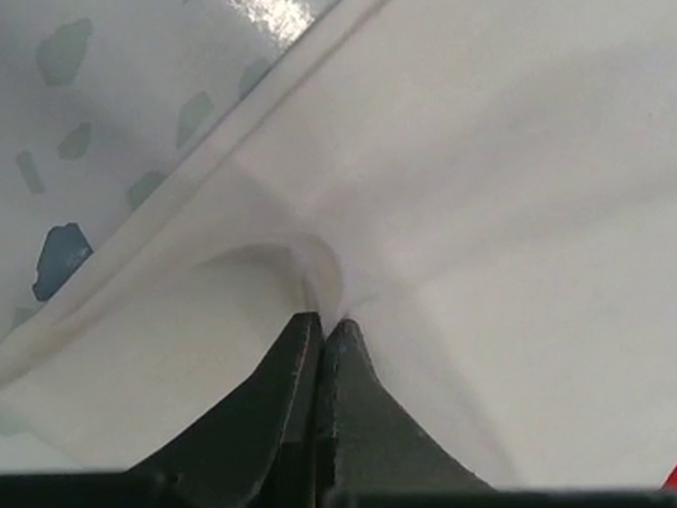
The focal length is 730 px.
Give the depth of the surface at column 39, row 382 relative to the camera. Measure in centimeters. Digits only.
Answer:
19.3
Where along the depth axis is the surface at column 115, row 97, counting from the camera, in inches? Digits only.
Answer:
6.8
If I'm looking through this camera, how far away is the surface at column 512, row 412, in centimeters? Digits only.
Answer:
24.3
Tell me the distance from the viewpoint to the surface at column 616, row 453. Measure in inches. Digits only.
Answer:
10.4
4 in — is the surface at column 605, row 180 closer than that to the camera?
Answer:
no
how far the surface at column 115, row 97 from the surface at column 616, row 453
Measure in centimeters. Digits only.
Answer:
21.2
